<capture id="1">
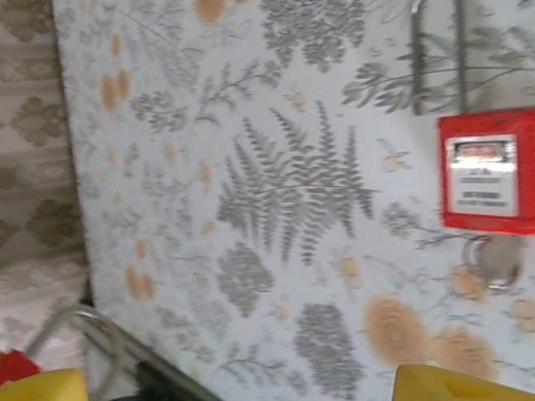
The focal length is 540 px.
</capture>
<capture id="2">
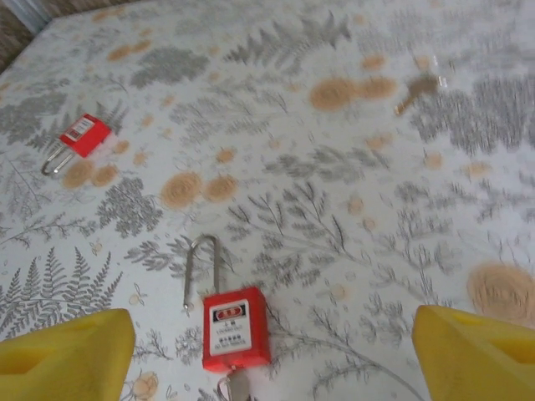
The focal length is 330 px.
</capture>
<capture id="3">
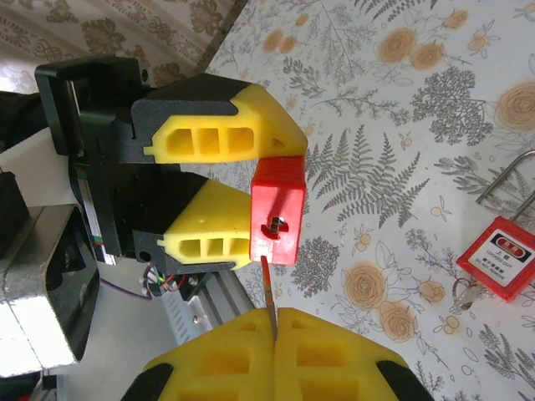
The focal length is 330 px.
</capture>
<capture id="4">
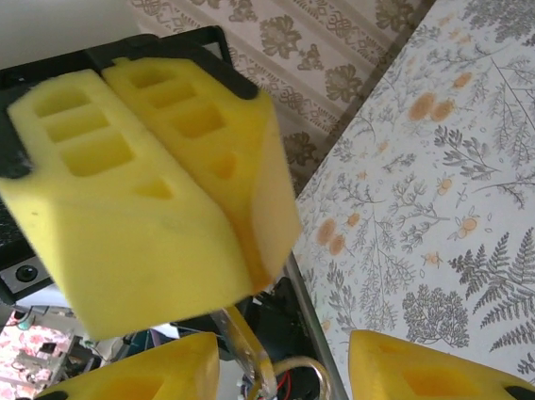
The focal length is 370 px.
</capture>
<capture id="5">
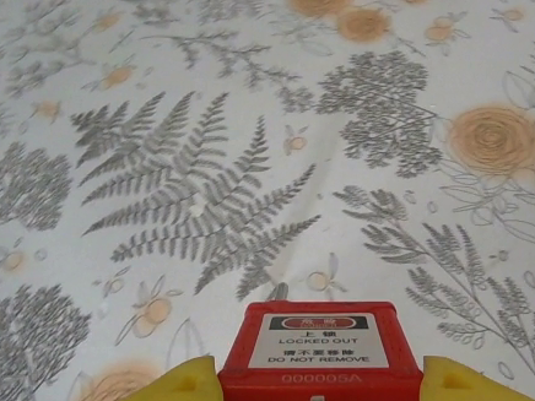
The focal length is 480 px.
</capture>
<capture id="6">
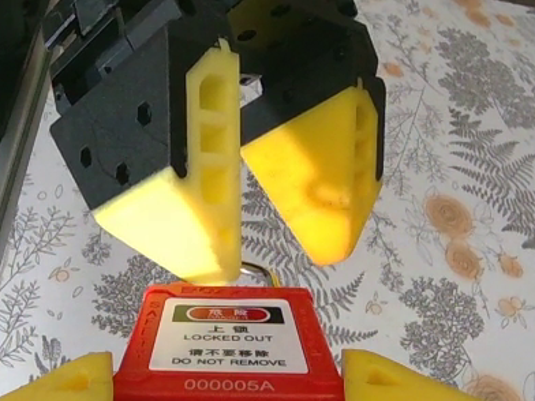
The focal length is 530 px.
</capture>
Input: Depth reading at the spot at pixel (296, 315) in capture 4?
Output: 0.471 metres
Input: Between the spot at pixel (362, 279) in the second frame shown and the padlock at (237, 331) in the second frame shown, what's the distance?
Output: 0.088 metres
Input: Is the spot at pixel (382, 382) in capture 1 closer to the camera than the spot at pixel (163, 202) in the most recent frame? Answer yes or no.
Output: no
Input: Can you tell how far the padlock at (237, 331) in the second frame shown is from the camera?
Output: 0.200 metres
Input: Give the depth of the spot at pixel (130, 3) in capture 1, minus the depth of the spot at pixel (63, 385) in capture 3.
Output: -0.185 metres
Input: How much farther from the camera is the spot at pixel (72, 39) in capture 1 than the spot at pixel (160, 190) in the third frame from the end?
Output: 0.546 metres
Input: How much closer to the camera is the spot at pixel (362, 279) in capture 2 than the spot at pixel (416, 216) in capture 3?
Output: 0.066 metres
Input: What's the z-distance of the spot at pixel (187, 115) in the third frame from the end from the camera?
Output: 0.072 metres
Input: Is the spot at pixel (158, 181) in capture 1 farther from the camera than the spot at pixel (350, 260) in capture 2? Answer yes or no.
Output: yes
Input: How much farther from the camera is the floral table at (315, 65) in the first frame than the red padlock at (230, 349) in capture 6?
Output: 0.202 metres
